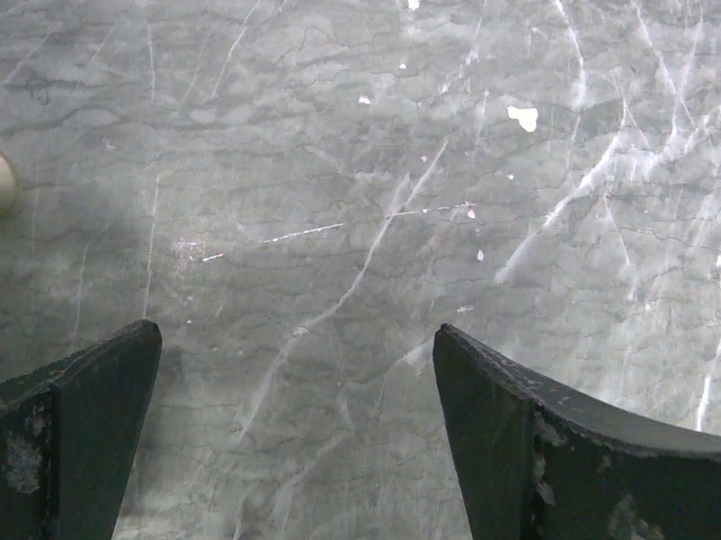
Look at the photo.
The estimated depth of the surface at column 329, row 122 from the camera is 7.4 inches.
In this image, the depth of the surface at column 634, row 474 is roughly 2.3 inches.
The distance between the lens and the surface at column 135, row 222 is 6.6 inches.
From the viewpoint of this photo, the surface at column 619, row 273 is 7.3 inches away.
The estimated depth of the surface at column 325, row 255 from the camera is 6.8 inches.
